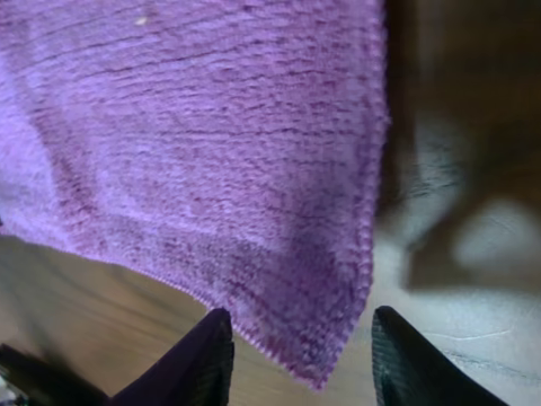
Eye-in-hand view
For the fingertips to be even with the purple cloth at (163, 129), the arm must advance 0.041 m.
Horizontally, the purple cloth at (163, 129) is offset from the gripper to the left.
